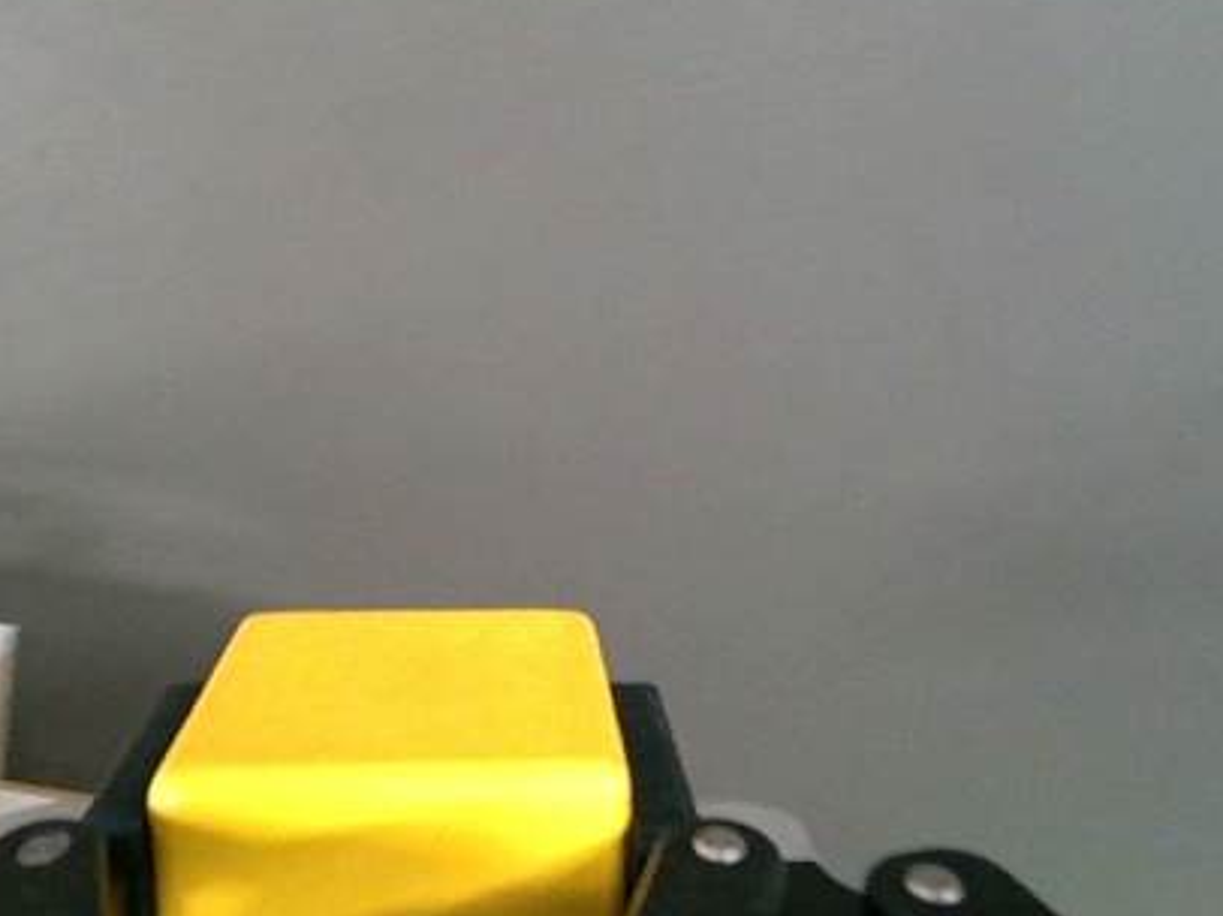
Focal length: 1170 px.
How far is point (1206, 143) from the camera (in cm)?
49.2
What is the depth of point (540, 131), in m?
0.50
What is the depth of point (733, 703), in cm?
52.7
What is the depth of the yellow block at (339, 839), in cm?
11.8
